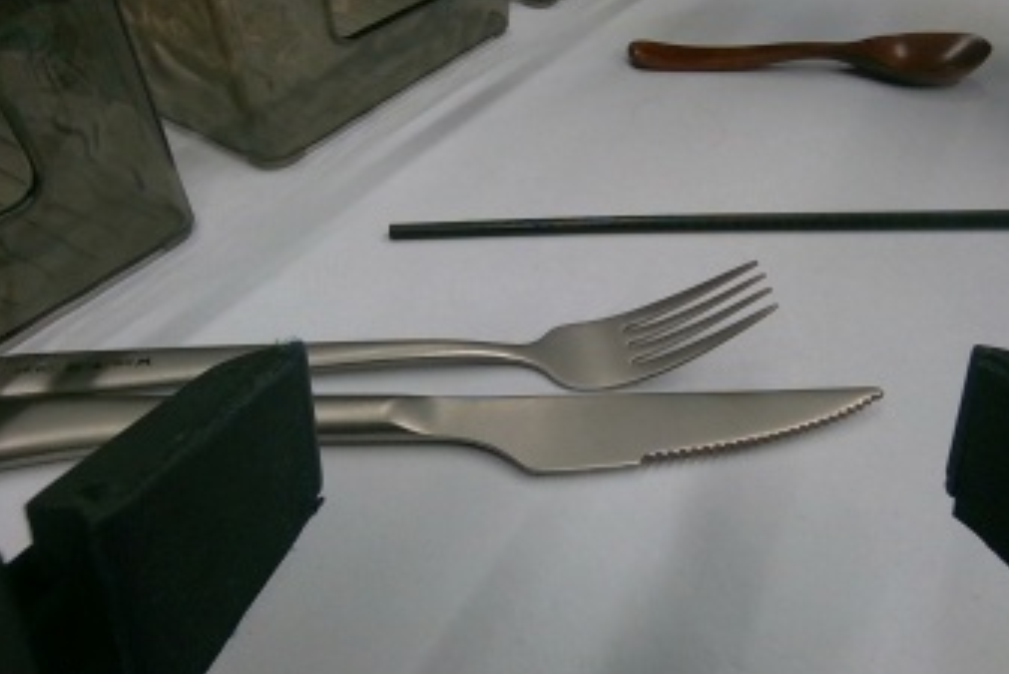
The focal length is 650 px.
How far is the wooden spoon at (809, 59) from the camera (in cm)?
31.9
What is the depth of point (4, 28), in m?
0.132
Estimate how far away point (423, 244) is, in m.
0.203
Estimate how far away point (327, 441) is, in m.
0.151
